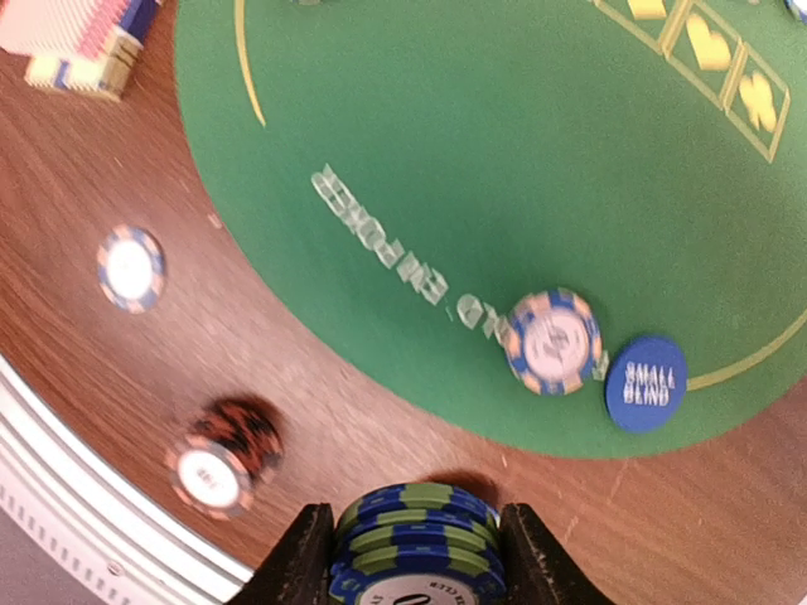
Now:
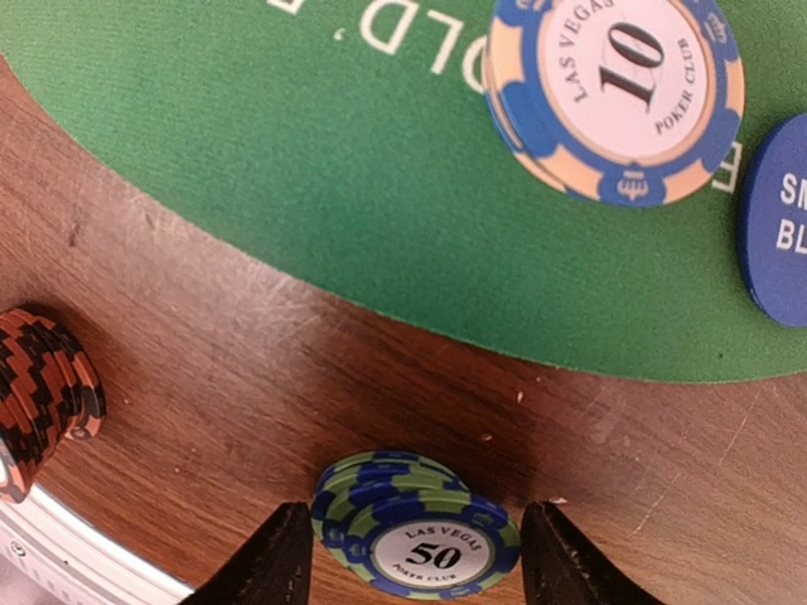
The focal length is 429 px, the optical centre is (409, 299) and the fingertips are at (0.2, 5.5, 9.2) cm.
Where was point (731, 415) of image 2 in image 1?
[612, 476]
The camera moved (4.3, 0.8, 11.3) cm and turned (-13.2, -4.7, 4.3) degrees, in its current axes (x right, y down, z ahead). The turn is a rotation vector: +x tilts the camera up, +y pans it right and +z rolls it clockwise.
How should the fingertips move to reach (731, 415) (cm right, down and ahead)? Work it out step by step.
In image 1: (612, 476)
Lens distortion: too large to triangulate
Depth: about 8.7 cm
Right of the camera: about 8.4 cm
Down from the camera: about 3.0 cm
From the fingertips = (right, down, depth) - fingertips = (8.4, 3.0, 8.7) - (0.2, 5.5, 9.2) = (8.2, -2.5, -0.5) cm
Is that point where the fingertips would close? no
